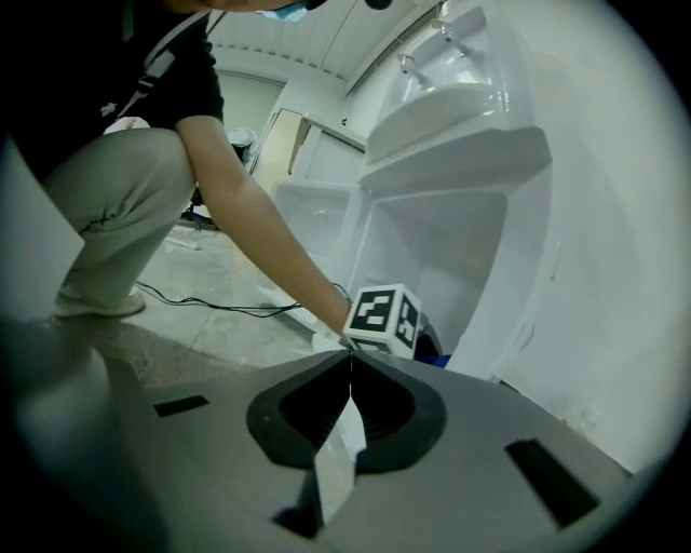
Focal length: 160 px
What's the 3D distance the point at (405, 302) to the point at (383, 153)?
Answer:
0.213 m
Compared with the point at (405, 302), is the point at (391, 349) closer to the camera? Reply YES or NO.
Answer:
YES
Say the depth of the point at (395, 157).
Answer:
0.181 m
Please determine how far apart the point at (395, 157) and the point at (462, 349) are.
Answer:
0.229 m
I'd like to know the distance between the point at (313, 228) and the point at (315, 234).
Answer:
0.019 m
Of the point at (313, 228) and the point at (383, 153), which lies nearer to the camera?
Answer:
the point at (383, 153)
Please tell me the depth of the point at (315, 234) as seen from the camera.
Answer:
0.422 m
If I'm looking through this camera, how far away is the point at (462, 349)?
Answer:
0.117 m
